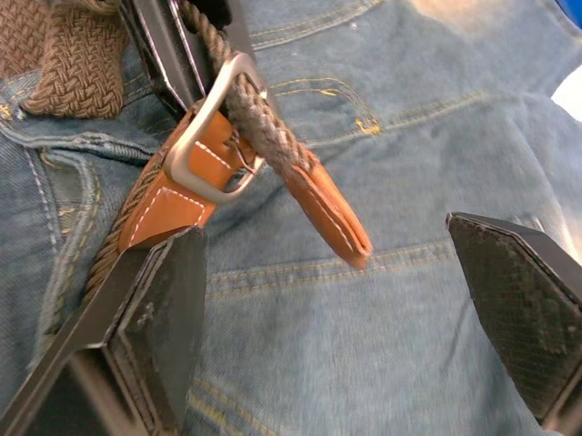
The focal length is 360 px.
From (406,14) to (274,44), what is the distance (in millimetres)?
107

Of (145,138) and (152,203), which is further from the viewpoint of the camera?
(145,138)

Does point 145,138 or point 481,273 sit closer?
point 481,273

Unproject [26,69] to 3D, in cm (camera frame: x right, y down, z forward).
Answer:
(-9.4, -5.2, 12.6)

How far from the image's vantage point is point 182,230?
0.278ft

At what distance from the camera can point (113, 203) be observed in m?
0.109

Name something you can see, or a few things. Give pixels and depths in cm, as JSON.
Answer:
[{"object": "buckle", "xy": [179, 153], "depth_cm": 9.2}]

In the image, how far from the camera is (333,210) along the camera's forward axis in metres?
0.104

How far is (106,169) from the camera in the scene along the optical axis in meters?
0.114

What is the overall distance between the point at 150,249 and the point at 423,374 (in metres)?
0.153

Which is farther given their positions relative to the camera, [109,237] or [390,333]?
[390,333]

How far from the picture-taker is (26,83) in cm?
12.1

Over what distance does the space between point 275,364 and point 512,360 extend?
94 mm

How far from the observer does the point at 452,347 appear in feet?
0.586

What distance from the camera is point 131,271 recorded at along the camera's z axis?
0.068 metres

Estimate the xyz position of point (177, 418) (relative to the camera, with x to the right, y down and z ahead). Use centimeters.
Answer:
(-2.2, 3.9, 6.8)

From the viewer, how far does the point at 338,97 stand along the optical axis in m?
0.211

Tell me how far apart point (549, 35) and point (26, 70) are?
1.272 ft
